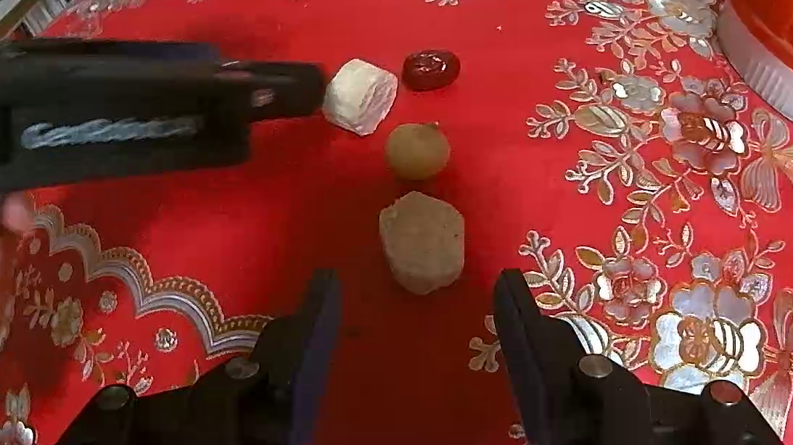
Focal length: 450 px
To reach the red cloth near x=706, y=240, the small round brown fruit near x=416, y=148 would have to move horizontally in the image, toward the right.
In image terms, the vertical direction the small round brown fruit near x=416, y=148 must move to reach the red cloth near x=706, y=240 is down.
